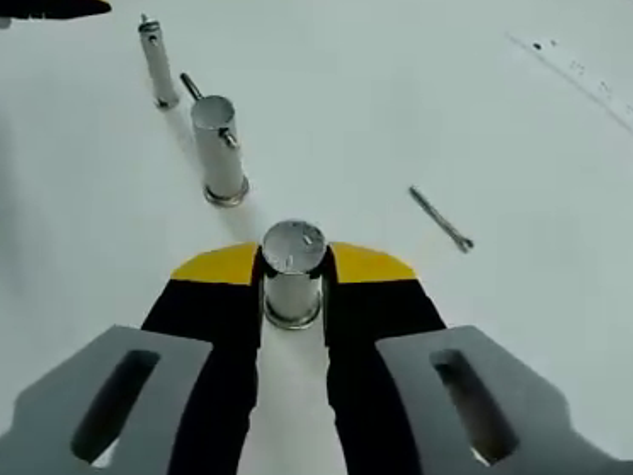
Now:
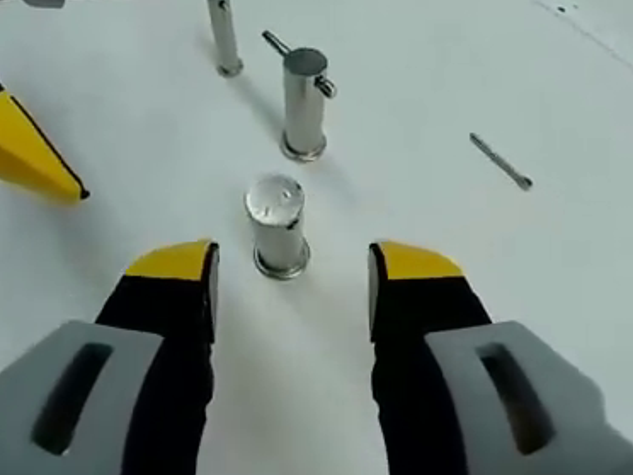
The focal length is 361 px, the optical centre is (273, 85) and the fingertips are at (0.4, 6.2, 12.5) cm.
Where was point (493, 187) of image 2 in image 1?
[430, 246]
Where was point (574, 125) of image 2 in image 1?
[531, 177]
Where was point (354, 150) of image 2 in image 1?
[279, 197]
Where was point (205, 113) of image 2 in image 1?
[136, 144]
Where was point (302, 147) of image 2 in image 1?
[221, 192]
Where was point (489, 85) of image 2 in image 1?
[440, 133]
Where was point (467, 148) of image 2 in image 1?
[405, 202]
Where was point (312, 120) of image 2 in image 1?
[229, 166]
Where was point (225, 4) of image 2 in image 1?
[155, 39]
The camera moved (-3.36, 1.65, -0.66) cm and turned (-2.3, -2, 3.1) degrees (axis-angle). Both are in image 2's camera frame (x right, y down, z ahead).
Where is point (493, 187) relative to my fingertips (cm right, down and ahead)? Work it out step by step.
Match in image 1: (430, 246)
Lens distortion: too large to triangulate
Estimated depth ≈ 17.4 cm
Right of the camera ≈ 12.6 cm
Down from the camera ≈ 5.8 cm
From the fingertips = (right, down, depth) − fingertips = (12.6, 5.8, 17.4) − (0.4, 6.2, 12.5) = (12.2, -0.4, 4.9) cm
Would the fingertips close on that exact spot? no
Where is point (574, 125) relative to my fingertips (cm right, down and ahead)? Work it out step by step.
Match in image 1: (531, 177)
Lens distortion: too large to triangulate
Estimated depth ≈ 19.7 cm
Right of the camera ≈ 22.3 cm
Down from the camera ≈ 2.9 cm
From the fingertips = (right, down, depth) − fingertips = (22.3, 2.9, 19.7) − (0.4, 6.2, 12.5) = (21.9, -3.3, 7.2) cm
Would the fingertips close on that exact spot? no
